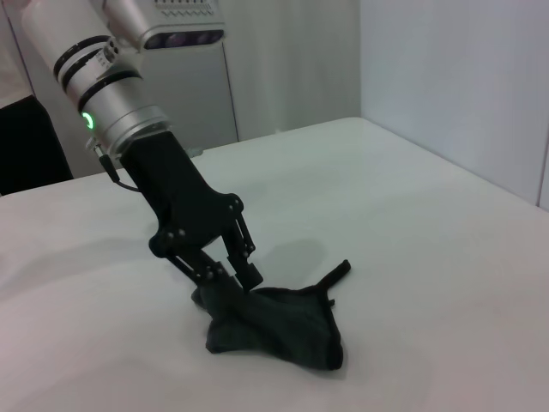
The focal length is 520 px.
Prompt: From this vantage point, how far off is the spot at pixel (87, 38)?
Response: Approximately 368 millimetres.

Prompt: What depth would a depth sensor at the camera report for the spot at pixel (183, 87)?
Response: Approximately 1801 millimetres.

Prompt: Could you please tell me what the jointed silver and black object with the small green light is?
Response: It is a robot arm with a gripper.

Prompt: From the viewpoint of this shot, is the rag near (280, 330) under 200 millimetres away?
Response: No.

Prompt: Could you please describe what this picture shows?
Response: A robot arm with a black gripper reaches down to a dark, crumpled piece of fabric on a white surface.

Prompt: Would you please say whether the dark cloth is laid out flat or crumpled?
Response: It is crumpled.

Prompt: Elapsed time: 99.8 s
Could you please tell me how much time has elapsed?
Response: 99.8 seconds

